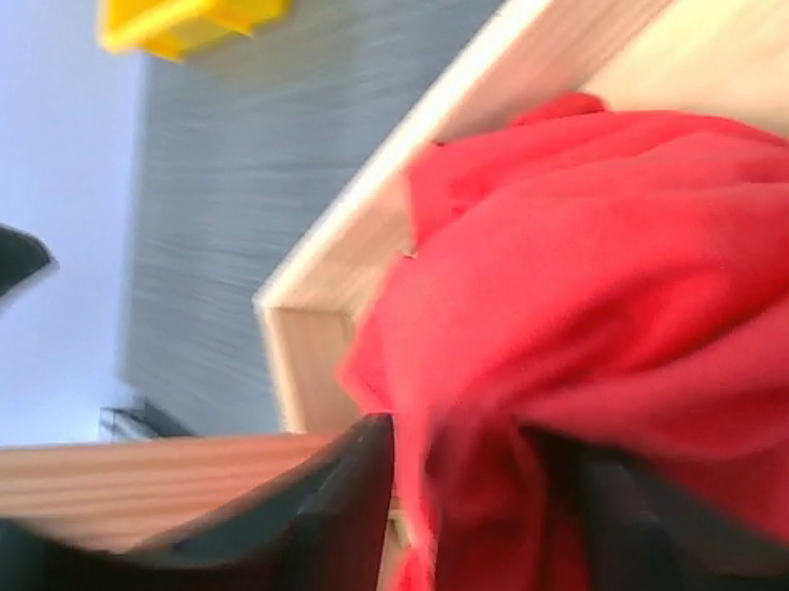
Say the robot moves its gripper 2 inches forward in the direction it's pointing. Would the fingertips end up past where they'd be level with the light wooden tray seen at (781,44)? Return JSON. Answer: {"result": false}
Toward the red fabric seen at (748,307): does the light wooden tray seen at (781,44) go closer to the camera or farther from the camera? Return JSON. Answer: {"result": "closer"}
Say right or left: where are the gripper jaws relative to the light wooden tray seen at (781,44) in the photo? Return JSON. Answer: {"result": "left"}
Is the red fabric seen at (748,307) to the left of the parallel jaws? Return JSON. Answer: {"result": false}
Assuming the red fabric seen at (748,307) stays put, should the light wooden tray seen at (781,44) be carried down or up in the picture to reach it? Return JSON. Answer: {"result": "down"}
